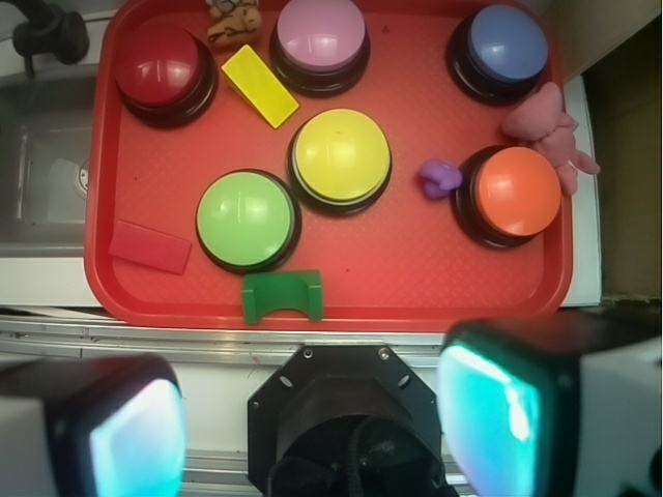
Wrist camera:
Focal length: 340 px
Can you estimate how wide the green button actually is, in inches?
That'd be about 3.2 inches.
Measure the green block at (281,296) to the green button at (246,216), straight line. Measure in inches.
I'd say 2.7 inches.
